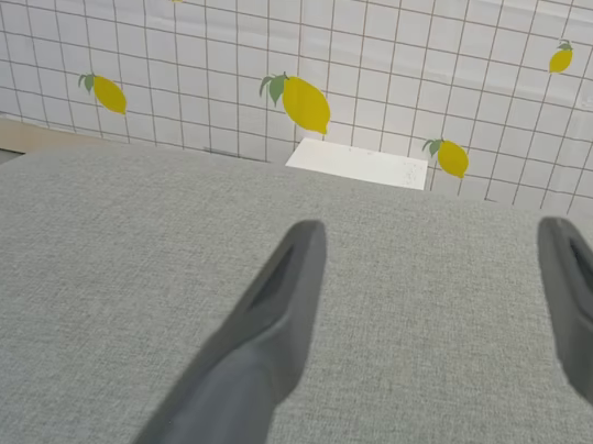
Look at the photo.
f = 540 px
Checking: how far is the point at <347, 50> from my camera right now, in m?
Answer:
0.82 m
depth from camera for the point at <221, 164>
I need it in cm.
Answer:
41 cm
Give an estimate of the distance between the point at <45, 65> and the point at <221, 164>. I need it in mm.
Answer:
703 mm
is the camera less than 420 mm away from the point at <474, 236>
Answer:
yes
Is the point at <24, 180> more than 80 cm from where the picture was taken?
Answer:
no
